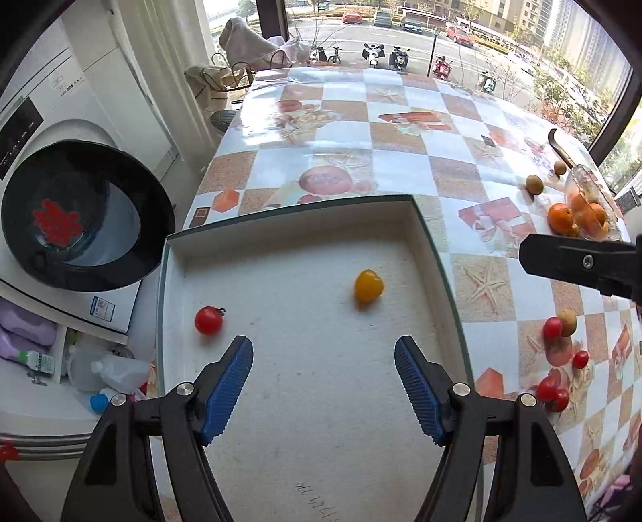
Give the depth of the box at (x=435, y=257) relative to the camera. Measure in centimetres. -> 16.1 centimetres or so.
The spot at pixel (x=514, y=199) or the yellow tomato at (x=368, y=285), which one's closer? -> The yellow tomato at (x=368, y=285) is closer.
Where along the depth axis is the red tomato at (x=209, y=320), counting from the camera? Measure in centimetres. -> The depth is 16.8 centimetres.
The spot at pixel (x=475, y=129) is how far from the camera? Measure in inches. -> That's 10.8 inches.
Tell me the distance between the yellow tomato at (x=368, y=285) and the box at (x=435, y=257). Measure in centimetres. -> approx 5.2 centimetres
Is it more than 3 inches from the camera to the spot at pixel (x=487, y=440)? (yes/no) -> yes
